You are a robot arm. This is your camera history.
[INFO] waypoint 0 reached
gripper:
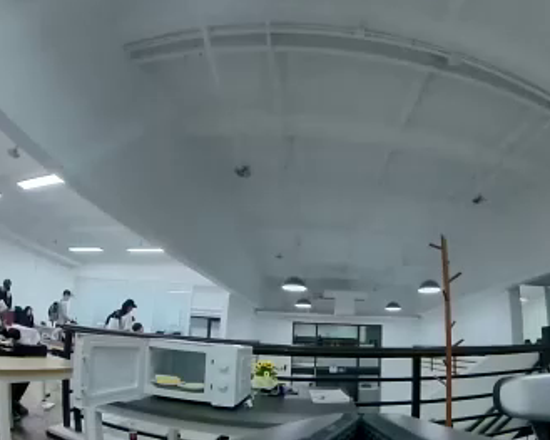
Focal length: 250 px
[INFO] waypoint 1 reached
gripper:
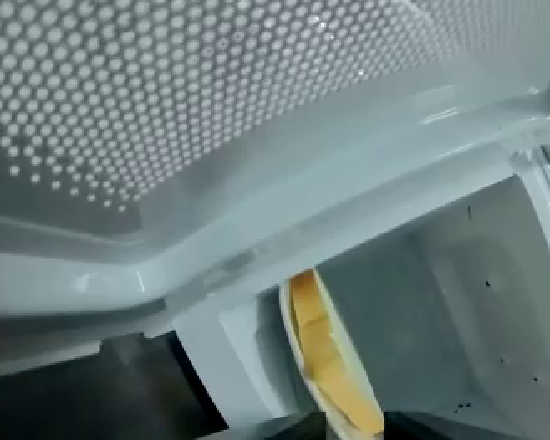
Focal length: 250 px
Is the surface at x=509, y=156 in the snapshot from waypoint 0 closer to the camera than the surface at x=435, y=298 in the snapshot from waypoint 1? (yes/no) no
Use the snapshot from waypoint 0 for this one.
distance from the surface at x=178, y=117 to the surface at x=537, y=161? 4.84 m
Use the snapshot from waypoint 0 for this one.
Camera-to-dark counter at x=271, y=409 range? 0.88 m
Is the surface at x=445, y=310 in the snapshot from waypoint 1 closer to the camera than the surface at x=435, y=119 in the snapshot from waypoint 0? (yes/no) yes
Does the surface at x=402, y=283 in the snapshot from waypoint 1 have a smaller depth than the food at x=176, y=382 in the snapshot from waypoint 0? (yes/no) yes
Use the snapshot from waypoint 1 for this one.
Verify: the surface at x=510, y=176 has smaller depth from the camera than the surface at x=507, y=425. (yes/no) yes
